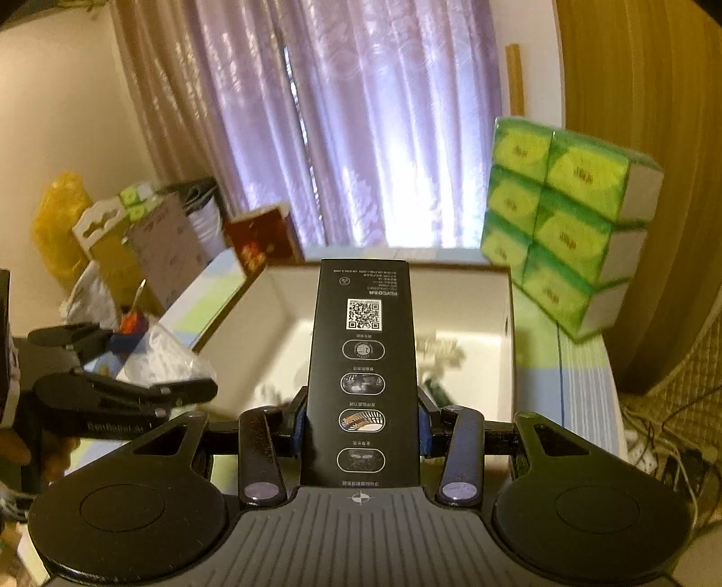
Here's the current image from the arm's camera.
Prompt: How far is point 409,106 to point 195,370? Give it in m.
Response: The distance of point 409,106 from point 195,370 is about 1.305 meters.

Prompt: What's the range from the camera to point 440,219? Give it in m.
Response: Point 440,219 lies at roughly 1.445 meters from the camera.

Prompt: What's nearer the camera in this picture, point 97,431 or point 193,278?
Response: Of the two, point 97,431 and point 193,278, the one nearest the camera is point 97,431.

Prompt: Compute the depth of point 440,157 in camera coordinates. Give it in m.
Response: The estimated depth of point 440,157 from the camera is 1.255 meters.

